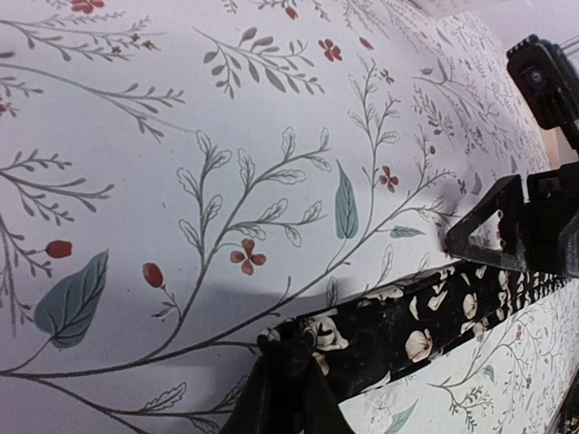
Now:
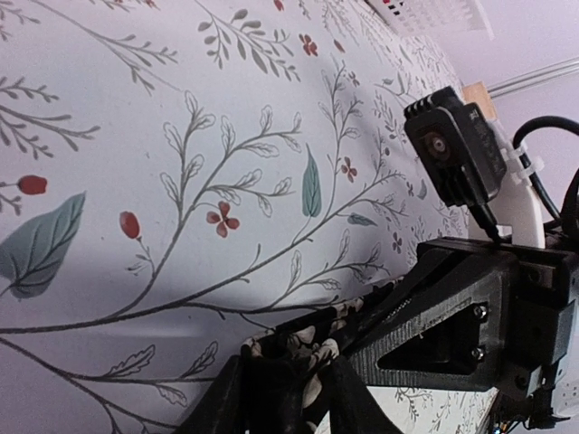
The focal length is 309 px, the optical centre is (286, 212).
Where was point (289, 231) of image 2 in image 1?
[323, 258]
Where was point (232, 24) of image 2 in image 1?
[241, 47]
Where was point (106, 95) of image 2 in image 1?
[116, 152]
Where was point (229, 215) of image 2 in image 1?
[254, 252]
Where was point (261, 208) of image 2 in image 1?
[290, 239]
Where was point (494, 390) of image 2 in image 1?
[566, 384]
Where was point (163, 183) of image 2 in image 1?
[182, 230]
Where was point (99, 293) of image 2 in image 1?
[130, 339]
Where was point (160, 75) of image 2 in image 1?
[168, 120]
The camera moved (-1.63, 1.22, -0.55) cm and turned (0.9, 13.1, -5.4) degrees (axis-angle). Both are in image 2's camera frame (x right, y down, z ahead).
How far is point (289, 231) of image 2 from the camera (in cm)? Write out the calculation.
Same point in image 1: (323, 258)
Lens distortion: small
With the camera's turn undone = (323, 258) rotated by (-0.9, -13.1, 5.4) degrees = (247, 263)
Shift in x = 247 - 289 = -42 px
Pixels from centre = 247 - 286 = -39 px
Depth = (focal length * move right - pixels from centre * move ahead) / shift = (309 * (-1.63) - (-39) * (-0.55)) / (-42) = (-503.67 - 21.45) / (-42) = -525.12 / (-42) = 12.5 cm
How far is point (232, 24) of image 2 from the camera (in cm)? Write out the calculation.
Same point in image 1: (241, 47)
Lens distortion: too large to triangulate
Depth by eye: about 12.6 cm
